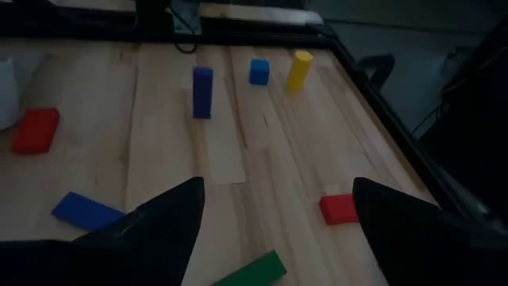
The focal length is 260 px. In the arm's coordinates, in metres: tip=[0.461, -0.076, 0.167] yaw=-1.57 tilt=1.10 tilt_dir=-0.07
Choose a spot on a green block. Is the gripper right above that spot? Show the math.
Green block: pixel (248, 273)
Going straight down, the gripper lands: below the image
Offset right in the image ≈ 0.005 m
Offset up in the image ≈ 0.009 m
Image right, in the arm's axes = (cos(yaw), sin(yaw)) = (cos(-1.57), sin(-1.57)) = (0.001, -1.000)
Image up, in the arm's axes = (-sin(yaw), cos(yaw)) = (1.000, 0.001)
Move = offset right × image right + offset up × image up = 0.005 × (0.001, -1.000) + 0.009 × (1.000, 0.001) = (0.009, -0.005) m
Target = tip + move = (0.461, -0.076) + (0.009, -0.005) = (0.470, -0.081) m
Length of the move = √(0.009² + (-0.005)²) = 0.010 m
Lined up (within 0.02 m)? 0.010 < 0.02, so yes
